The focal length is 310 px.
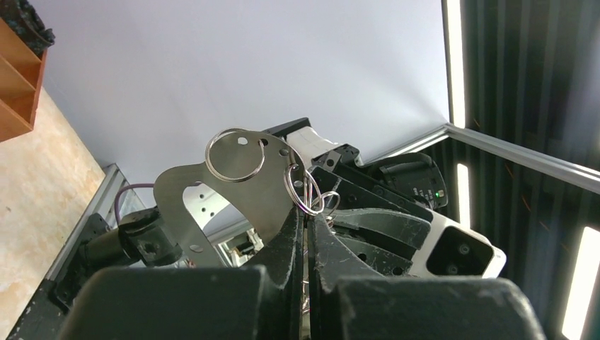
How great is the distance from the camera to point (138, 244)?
43.7 cm

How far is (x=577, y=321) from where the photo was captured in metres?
2.406

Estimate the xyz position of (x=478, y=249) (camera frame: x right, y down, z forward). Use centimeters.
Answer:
(13.0, 5.9, 22.6)

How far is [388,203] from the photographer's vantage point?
235 millimetres

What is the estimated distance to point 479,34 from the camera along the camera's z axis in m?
2.464

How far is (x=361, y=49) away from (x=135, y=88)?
1.832ft

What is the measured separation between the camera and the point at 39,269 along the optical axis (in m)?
0.373

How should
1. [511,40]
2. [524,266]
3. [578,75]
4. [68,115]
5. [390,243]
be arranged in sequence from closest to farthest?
[390,243]
[68,115]
[578,75]
[511,40]
[524,266]

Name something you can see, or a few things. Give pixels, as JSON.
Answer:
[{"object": "keyring", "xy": [235, 180]}]

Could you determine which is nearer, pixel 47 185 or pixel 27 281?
pixel 27 281

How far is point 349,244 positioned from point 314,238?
0.113m

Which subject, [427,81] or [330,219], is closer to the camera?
[330,219]

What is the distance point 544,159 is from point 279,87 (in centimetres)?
73.3

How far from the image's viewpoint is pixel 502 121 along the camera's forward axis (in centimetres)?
265.2

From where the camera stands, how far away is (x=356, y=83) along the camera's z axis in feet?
2.767

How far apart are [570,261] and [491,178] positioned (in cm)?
99.9

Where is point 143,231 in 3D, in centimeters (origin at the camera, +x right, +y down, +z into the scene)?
(-22.9, 8.7, 43.2)

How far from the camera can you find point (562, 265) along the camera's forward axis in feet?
8.943
